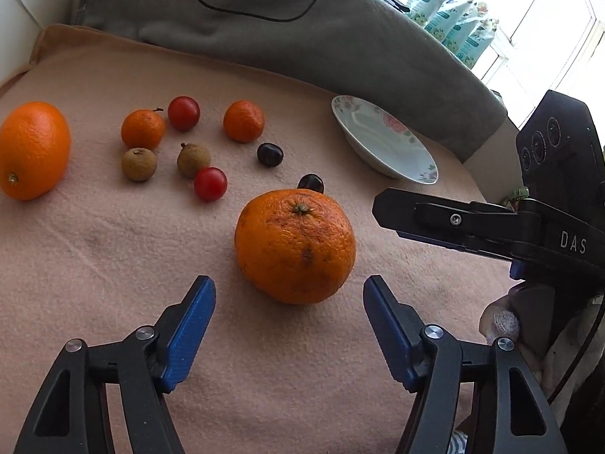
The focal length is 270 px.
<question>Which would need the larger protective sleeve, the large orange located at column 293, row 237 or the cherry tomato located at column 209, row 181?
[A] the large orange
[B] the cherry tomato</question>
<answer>[A]</answer>
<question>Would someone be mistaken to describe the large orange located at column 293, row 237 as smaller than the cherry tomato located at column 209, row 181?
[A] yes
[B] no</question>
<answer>[A]</answer>
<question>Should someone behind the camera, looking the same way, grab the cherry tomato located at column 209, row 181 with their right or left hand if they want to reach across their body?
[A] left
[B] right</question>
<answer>[B]</answer>
